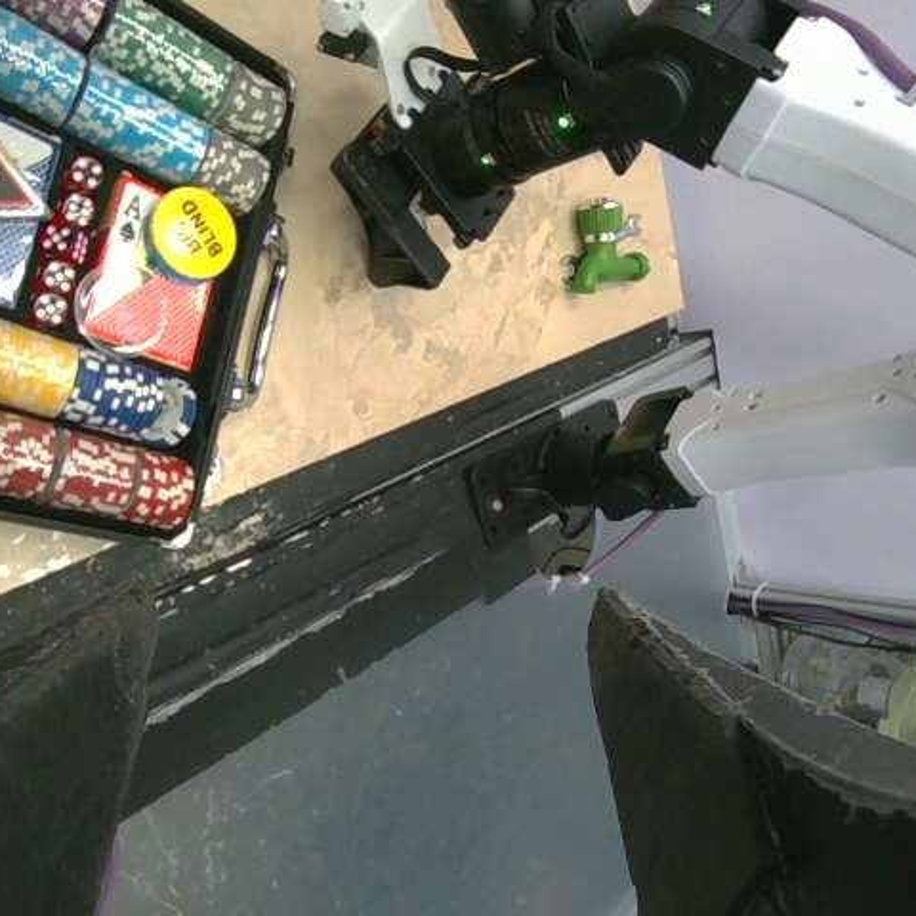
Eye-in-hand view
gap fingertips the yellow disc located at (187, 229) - 361 mm
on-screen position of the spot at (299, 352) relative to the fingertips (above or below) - above
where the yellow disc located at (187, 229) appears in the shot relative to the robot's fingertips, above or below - above
